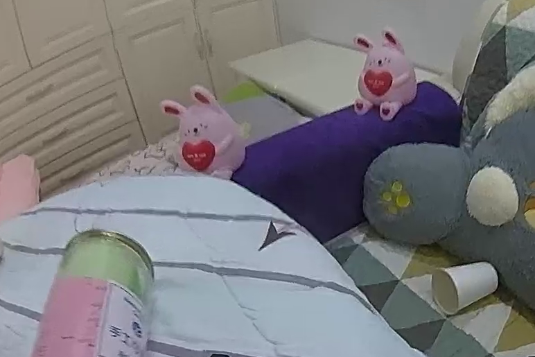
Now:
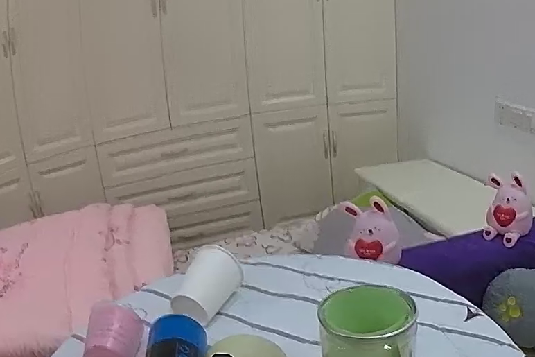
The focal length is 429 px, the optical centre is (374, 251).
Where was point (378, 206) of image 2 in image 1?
[202, 98]
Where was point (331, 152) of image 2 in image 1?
[207, 52]
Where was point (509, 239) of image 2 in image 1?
[387, 110]
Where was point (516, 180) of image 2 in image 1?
[389, 37]
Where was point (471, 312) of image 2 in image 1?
[276, 230]
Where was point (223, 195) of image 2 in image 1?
[97, 124]
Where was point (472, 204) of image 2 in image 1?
[357, 78]
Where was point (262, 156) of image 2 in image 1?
[131, 72]
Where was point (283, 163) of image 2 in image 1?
[155, 74]
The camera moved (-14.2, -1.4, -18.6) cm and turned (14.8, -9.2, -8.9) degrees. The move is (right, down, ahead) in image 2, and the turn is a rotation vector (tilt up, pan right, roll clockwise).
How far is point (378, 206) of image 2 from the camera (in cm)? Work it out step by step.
Same point in image 1: (202, 98)
Lens distortion: too large to triangulate
Estimated depth ≈ 84.7 cm
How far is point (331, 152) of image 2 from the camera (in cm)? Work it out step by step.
Same point in image 1: (207, 52)
Lens distortion: too large to triangulate
Estimated depth ≈ 221.1 cm
